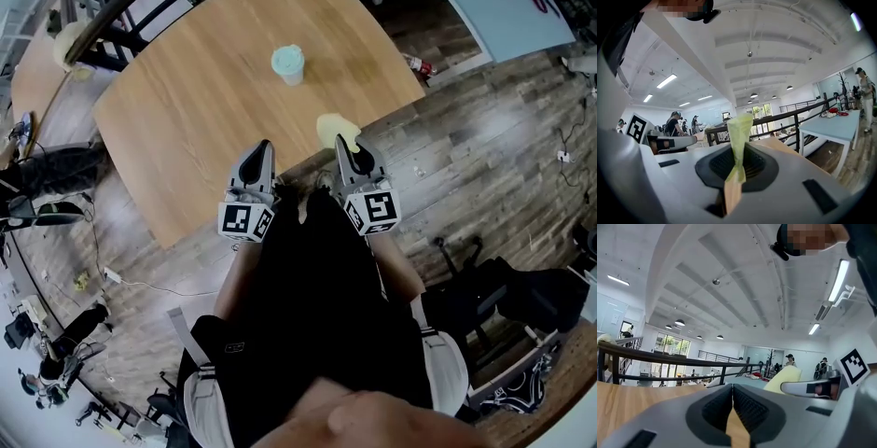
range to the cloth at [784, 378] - 17 cm.
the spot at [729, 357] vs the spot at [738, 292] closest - The spot at [738, 292].
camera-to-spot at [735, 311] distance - 475 cm.
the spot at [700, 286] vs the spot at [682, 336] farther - The spot at [682, 336].
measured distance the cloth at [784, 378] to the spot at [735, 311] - 484 cm.
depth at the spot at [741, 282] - 264 cm.
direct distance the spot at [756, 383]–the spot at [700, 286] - 373 cm.
